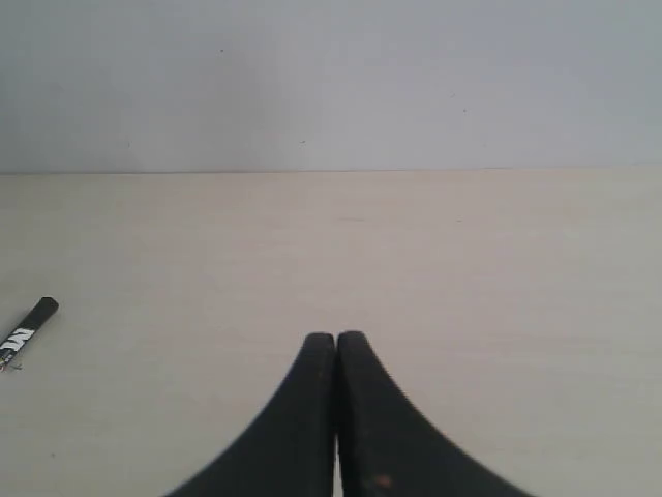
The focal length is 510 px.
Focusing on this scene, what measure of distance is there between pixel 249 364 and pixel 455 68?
41.5 centimetres

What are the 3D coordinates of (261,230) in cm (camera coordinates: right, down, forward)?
(-7.3, 0.3, 54.1)

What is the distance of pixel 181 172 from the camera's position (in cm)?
68.1

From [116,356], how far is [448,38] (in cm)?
47.0

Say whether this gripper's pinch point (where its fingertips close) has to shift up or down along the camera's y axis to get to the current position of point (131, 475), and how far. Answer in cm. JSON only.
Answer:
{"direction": "down", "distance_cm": 10.6}

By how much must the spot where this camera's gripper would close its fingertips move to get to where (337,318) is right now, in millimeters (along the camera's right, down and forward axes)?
(5, 39, 290)

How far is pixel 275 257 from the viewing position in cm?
49.4

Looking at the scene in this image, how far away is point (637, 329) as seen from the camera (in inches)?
15.22

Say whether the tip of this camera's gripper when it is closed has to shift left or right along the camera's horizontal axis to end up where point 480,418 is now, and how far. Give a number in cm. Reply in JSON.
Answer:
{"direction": "right", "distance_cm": 9.2}

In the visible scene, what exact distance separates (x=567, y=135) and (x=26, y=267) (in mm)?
608

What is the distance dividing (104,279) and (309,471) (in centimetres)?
45.6

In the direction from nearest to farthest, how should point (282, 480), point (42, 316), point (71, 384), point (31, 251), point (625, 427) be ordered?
point (282, 480) → point (625, 427) → point (71, 384) → point (42, 316) → point (31, 251)

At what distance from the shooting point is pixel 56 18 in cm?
60.4

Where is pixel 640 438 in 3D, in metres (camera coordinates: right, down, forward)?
(0.184, 0.124, 0.304)

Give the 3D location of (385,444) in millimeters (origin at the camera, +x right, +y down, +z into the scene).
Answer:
(8, 31, 73)

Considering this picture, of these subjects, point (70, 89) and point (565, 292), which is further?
point (70, 89)

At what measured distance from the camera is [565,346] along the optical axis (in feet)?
1.229

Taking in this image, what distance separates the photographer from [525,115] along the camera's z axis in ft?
2.004

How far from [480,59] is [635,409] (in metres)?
0.406

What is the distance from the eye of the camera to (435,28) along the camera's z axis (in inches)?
22.72

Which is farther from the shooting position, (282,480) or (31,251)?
(31,251)

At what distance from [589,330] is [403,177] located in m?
0.305

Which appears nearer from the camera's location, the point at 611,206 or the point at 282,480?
the point at 282,480

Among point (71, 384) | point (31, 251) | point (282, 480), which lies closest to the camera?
point (282, 480)

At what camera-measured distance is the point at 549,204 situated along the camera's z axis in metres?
0.559

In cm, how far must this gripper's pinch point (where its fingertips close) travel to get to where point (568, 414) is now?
26.3

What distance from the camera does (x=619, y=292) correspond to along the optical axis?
42.4 centimetres
